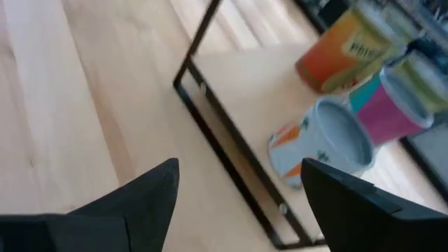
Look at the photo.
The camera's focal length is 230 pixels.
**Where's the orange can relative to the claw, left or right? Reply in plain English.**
Aligning the TCP with the orange can requires a shift to the right.

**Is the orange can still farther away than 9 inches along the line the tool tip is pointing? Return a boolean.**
false

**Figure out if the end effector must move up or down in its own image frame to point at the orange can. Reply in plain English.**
To point right at the orange can, the image-frame shift for the gripper is up.

